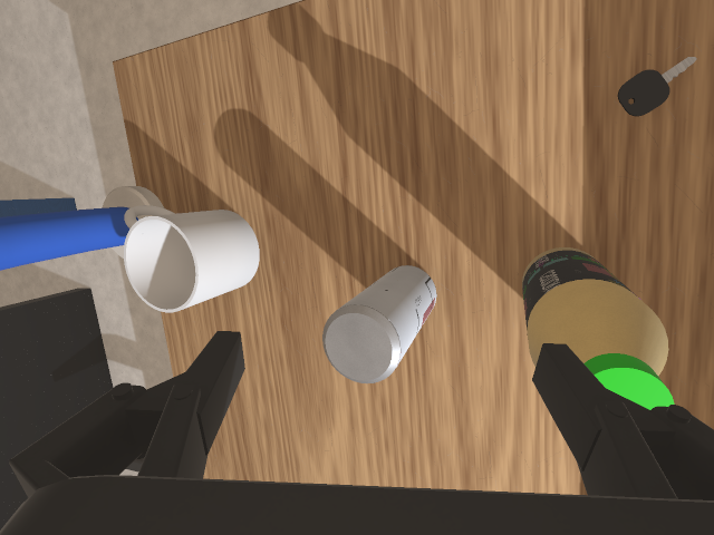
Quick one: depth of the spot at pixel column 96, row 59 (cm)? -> 144.6
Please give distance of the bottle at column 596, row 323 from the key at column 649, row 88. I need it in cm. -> 20.0
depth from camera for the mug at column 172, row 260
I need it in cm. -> 41.4
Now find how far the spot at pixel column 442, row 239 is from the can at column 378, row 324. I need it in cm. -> 13.9
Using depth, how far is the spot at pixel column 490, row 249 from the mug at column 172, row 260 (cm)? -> 32.4
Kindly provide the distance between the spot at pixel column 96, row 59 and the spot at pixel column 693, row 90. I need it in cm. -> 181.6
